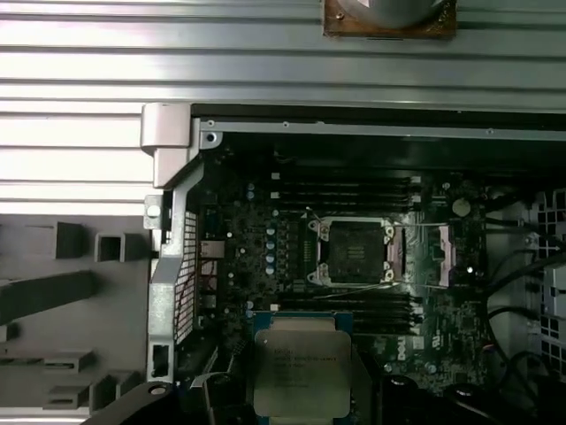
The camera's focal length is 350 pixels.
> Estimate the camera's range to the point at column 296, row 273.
14.7 inches
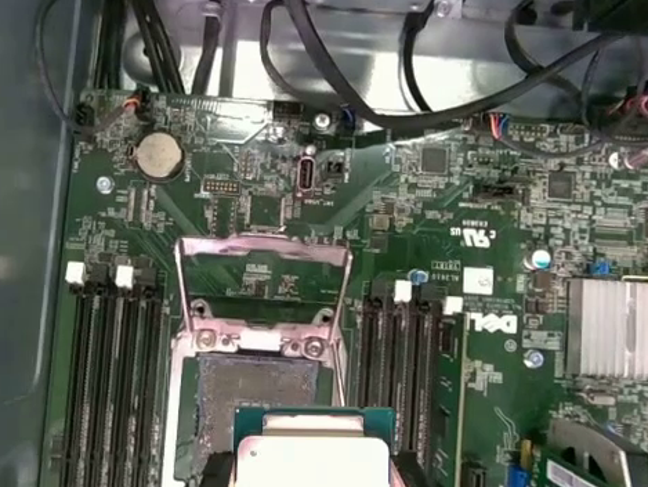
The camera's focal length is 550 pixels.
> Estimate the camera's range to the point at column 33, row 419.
8.7 inches
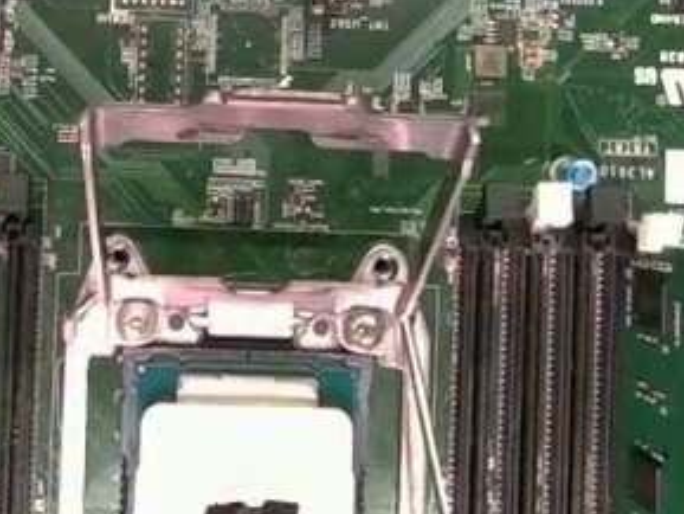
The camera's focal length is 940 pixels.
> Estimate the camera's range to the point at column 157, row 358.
7.6 inches
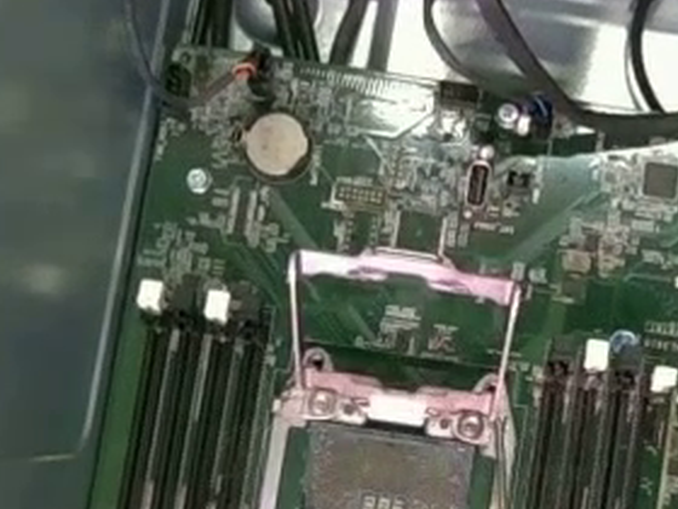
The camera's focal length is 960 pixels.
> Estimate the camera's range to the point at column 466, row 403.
11.4 inches
